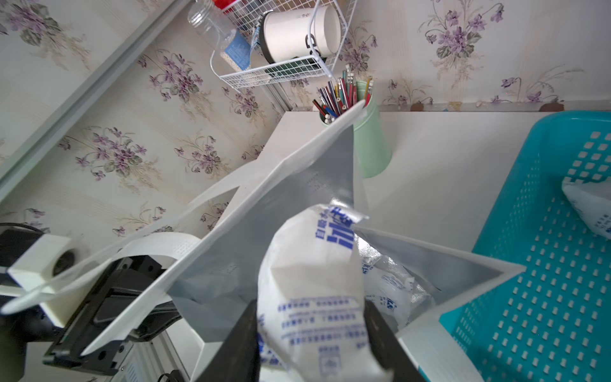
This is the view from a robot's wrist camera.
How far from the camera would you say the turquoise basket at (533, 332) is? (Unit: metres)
0.254 m
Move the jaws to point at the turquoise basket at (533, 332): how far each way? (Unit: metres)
right by 0.267 m; down by 0.167 m
